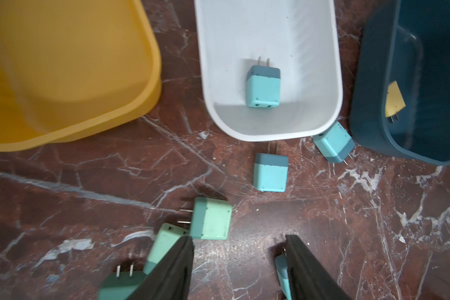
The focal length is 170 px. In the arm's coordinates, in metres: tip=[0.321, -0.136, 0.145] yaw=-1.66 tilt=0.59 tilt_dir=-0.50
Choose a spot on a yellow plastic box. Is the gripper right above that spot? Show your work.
Yellow plastic box: at (77, 65)
Spot straight below the gripper: (215, 199)
Error right in the image ≈ -0.154 m
Error up in the image ≈ 0.147 m
Image right, in the arm's axes = (cos(yaw), sin(yaw)) = (cos(-1.66), sin(-1.66)) = (-0.089, -0.996)
Image up, in the arm's axes = (-sin(yaw), cos(yaw)) = (0.996, -0.089)
Move = error right * image right + error up * image up = -0.154 * (-0.089, -0.996) + 0.147 * (0.996, -0.089) = (0.160, 0.140) m
Goal = tip + move = (0.321, -0.136) + (0.160, 0.140) = (0.481, 0.004) m
Length of the move = sqrt(0.160^2 + 0.140^2) = 0.213 m
Lined up (within 0.02 m)? 0.213 >= 0.02, so no
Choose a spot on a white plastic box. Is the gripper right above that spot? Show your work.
White plastic box: at (259, 31)
Spot straight below the gripper: (215, 199)
Error right in the image ≈ 0.065 m
Error up in the image ≈ 0.220 m
Image right, in the arm's axes = (cos(yaw), sin(yaw)) = (cos(-1.66), sin(-1.66)) = (-0.089, -0.996)
Image up, in the arm's axes = (-sin(yaw), cos(yaw)) = (0.996, -0.089)
Move = error right * image right + error up * image up = 0.065 * (-0.089, -0.996) + 0.220 * (0.996, -0.089) = (0.213, -0.084) m
Goal = tip + move = (0.321, -0.136) + (0.213, -0.084) = (0.534, -0.220) m
Length of the move = sqrt(0.213^2 + (-0.084)^2) = 0.229 m
Lined up (within 0.02 m)? 0.229 >= 0.02, so no
